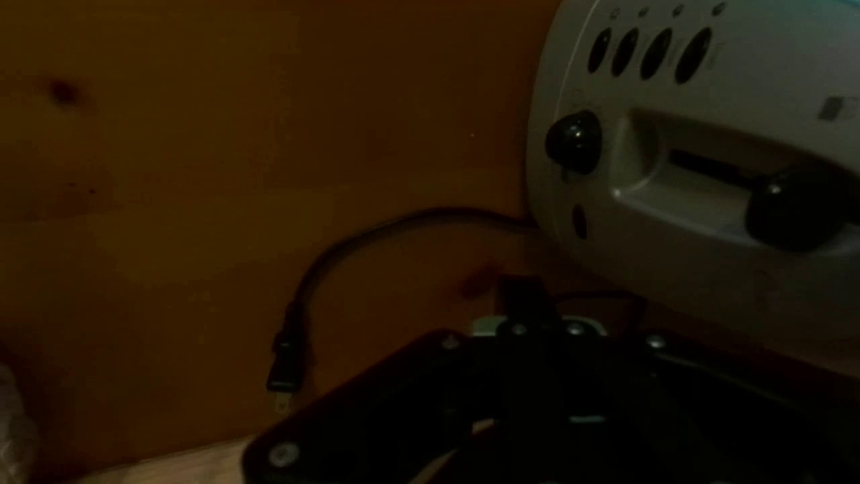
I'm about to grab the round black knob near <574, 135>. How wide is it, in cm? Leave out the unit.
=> 2.2
